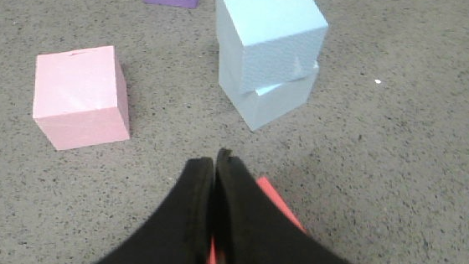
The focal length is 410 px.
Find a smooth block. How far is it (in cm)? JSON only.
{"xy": [79, 110], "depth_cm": 30.8}
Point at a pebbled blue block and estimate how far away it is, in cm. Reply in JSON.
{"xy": [260, 106], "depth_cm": 32.9}
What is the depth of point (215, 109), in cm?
37.5
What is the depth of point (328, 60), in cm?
40.3
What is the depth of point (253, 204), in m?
0.09
